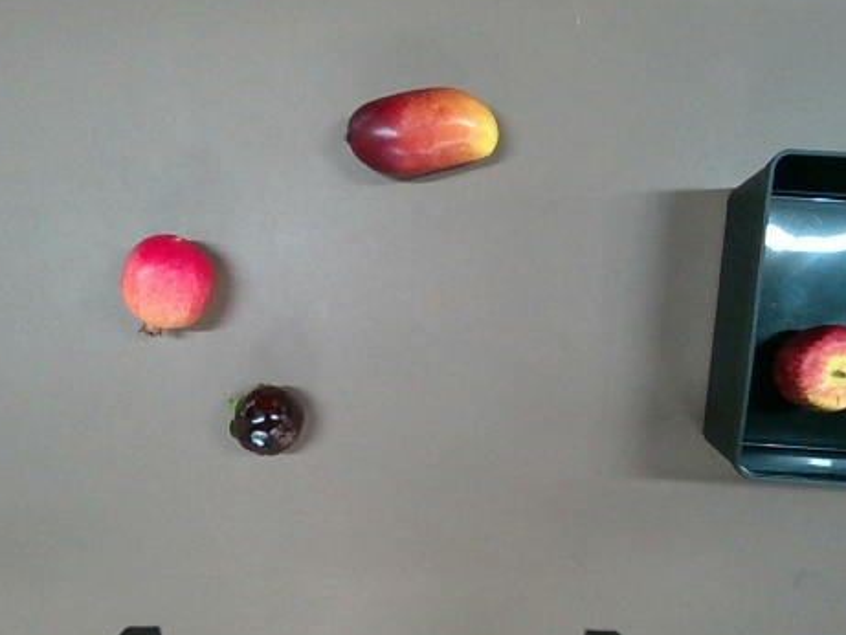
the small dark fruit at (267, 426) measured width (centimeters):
6
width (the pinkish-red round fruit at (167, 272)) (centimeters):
7
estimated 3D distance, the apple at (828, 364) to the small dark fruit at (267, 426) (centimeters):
46
